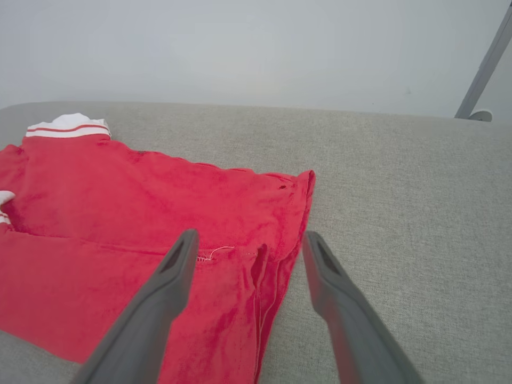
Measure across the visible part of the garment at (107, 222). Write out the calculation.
True size ≈ 22.4 cm
Opposite edges: (74, 361), (126, 146)
Size in the image = √((126 - 74)² + (361 - 146)²) = 221 px
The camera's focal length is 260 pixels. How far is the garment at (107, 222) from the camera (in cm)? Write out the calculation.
Distance = focal length × true size / size in the image = 260 × 22.4 / 221 = 26.4 cm
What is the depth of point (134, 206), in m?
0.275
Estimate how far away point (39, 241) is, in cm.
25.1
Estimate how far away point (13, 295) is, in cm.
22.6
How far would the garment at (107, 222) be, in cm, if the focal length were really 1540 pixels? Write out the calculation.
Distance = focal length × true size / size in the image = 1540 × 22.4 / 221 = 156.1 cm
